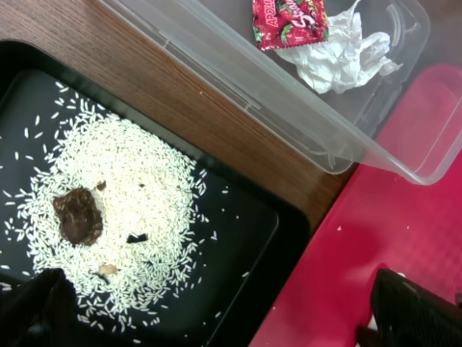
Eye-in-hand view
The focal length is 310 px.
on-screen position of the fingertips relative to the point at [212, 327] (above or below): above
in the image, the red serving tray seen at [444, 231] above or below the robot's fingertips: above
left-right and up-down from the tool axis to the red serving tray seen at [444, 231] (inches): right 10.2, then down 5.8
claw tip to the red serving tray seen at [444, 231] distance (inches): 14.7
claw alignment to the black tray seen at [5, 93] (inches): left 6.0, then up 1.1
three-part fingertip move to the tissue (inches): right 3.6, then up 1.7, then forward 7.4
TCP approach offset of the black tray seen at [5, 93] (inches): 5.9
